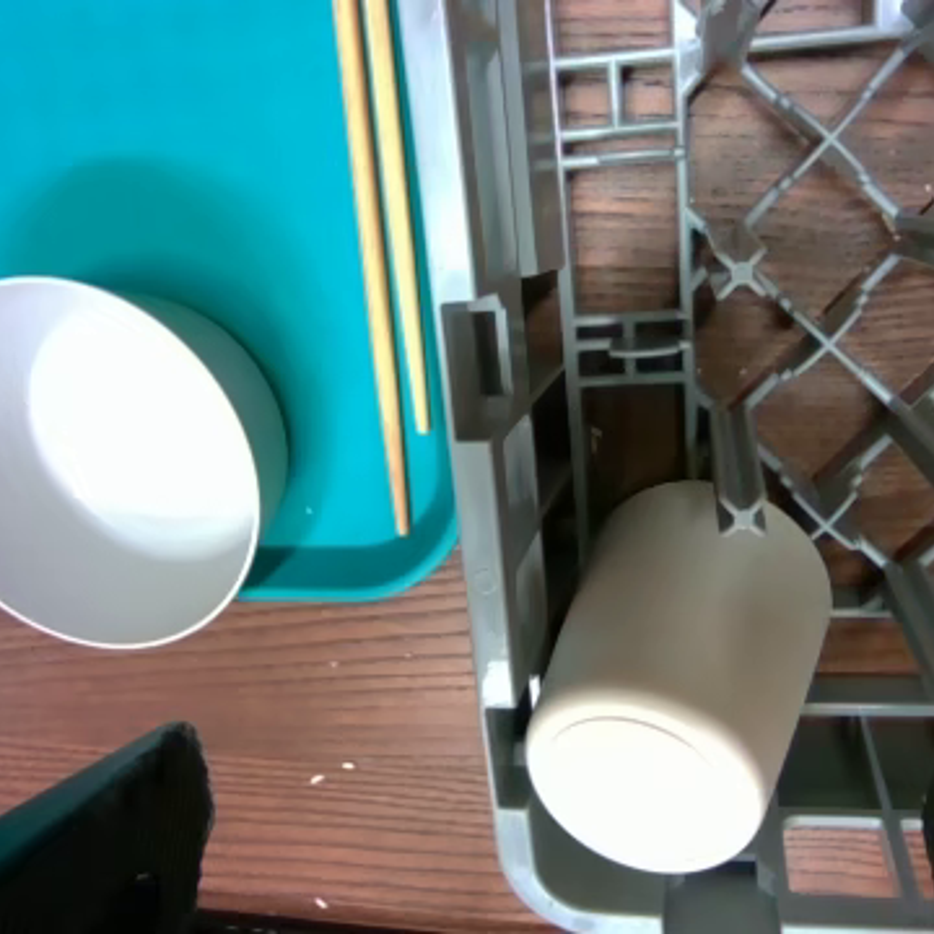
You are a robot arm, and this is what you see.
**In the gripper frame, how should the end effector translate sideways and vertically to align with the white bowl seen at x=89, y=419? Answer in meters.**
0.170 to the left / 0.038 down

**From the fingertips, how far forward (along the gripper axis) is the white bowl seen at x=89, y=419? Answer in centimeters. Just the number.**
20.4

